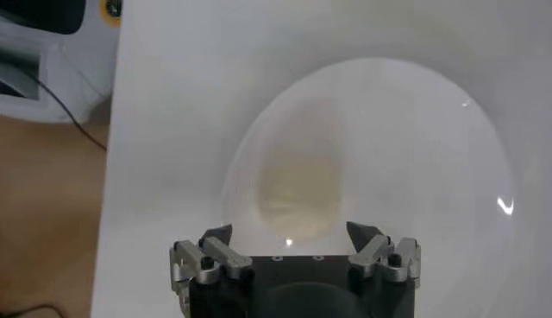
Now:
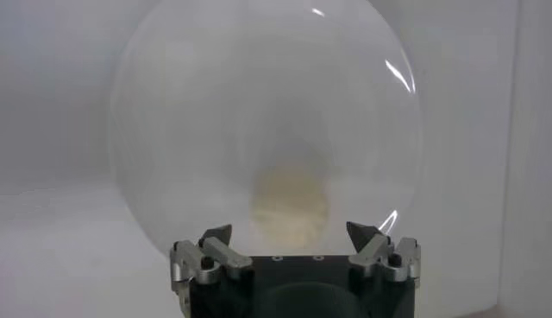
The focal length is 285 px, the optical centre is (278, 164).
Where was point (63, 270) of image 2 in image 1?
out of view
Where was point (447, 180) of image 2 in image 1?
[532, 277]
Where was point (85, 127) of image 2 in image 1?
[195, 192]
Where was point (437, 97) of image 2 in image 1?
[530, 190]
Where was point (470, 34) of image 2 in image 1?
out of view
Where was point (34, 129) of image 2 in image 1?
[152, 190]
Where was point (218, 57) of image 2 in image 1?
[323, 139]
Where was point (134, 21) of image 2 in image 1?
[252, 99]
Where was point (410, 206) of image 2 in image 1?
[490, 301]
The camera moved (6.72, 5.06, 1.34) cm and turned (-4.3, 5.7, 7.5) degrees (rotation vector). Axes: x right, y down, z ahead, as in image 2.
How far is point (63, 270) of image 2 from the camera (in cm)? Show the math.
Match in image 1: out of view, so can't triangulate
Estimated depth ≈ 25.2 cm
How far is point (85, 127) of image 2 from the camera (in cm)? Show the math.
Match in image 1: (195, 192)
Lens distortion: small
Without the rotation = (195, 192) rotated by (4.3, -5.7, -7.5) degrees = (167, 184)
Parallax in x = 167 - 85 = 82 px
Pixels from centre = 167 - 278 = -111 px
Depth = (focal length · move right - pixels from centre · move ahead) / parallax = (285 · 6.72 - (-111) · 1.34) / 82 = (1915.2 - (-148.74)) / 82 = 2063.94 / 82 = 25.2 cm
